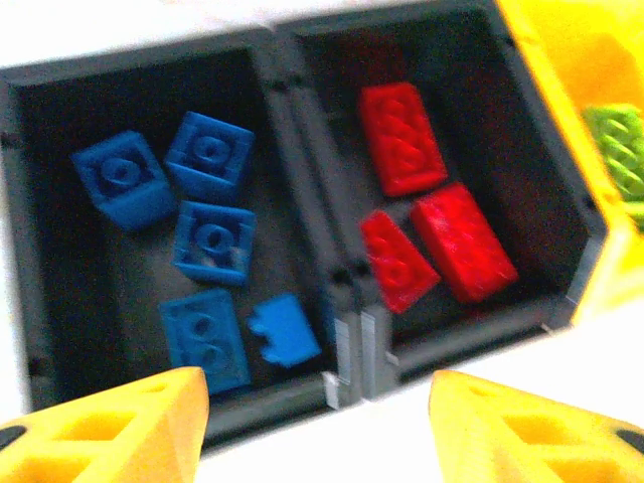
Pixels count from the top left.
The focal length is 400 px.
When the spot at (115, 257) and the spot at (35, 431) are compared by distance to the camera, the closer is the spot at (35, 431).
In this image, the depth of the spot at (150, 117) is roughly twenty centimetres.
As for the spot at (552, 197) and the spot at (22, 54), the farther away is the spot at (22, 54).
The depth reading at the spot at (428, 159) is twenty-four centimetres.
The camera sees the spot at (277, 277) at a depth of twenty-three centimetres.
